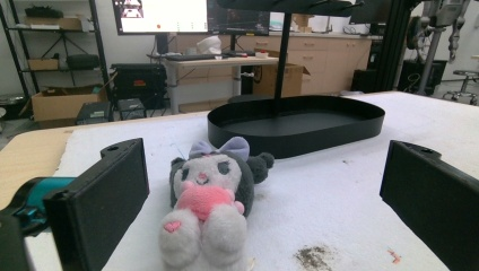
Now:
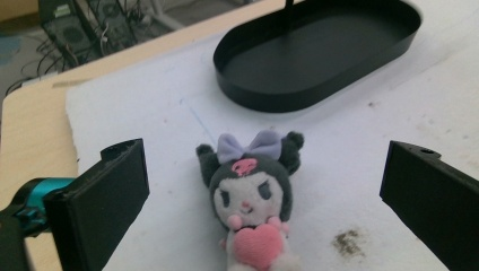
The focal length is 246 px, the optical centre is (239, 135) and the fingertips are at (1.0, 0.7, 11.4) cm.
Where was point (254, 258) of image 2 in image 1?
[197, 201]
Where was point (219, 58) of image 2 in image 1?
[214, 119]
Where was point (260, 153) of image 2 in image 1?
[228, 151]
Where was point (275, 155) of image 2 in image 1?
[242, 156]
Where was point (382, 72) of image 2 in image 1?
[356, 144]
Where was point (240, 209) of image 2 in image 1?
[196, 179]
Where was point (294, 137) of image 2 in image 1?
[264, 156]
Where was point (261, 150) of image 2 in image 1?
[229, 151]
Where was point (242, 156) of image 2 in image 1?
[211, 152]
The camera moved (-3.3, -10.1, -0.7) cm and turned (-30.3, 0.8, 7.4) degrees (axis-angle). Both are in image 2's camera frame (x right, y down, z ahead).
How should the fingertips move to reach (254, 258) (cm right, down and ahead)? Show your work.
Same point in image 1: (197, 201)
Lens distortion: small
With the camera's turn undone = (197, 201) rotated by (30.3, -0.8, -7.4) degrees = (194, 73)
Parallax in y = 73 − 258 = -185 px
Pixels from centre = 73 − 135 = -62 px
Depth = (focal length × move down − pixels from centre × move ahead) / parallax = (246 × (-10.1) − (-62) × (-0.7)) / (-185) = (-2484.6 − 43.4) / (-185) = -2528 / (-185) = 13.7 cm
Right of the camera = (x − centre x) × depth / focal length = (254 − 239) × 13.7 / 246 = 0.8 cm
Down from the camera = (y − centre y) × depth / focal length = (258 − 135) × 13.7 / 246 = 6.8 cm
From the fingertips = (right, down, depth) − fingertips = (0.8, 6.8, 13.7) − (1.0, 0.7, 11.4) = (-0.2, 6.1, 2.3) cm
Is that point where the fingertips would close? no
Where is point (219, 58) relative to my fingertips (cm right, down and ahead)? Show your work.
Same point in image 1: (214, 119)
Lens distortion: small
With the camera's turn undone = (214, 119) rotated by (30.3, -0.8, -7.4) degrees = (193, -26)
Parallax in y = -26 − 58 = -84 px
Pixels from centre = -26 − 135 = -161 px
Depth = (focal length × move down − pixels from centre × move ahead) / parallax = (246 × (-10.1) − (-161) × (-0.7)) / (-84) = (-2484.6 − 112.7) / (-84) = -2597.3 / (-84) = 30.9 cm
Right of the camera = (x − centre x) × depth / focal length = (219 − 239) × 30.9 / 246 = -2.5 cm
Down from the camera = (y − centre y) × depth / focal length = (58 − 135) × 30.9 / 246 = -9.7 cm
From the fingertips = (right, down, depth) − fingertips = (-2.5, -9.7, 30.9) − (1.0, 0.7, 11.4) = (-3.5, -10.4, 19.5) cm
Is that point where the fingertips would close? no
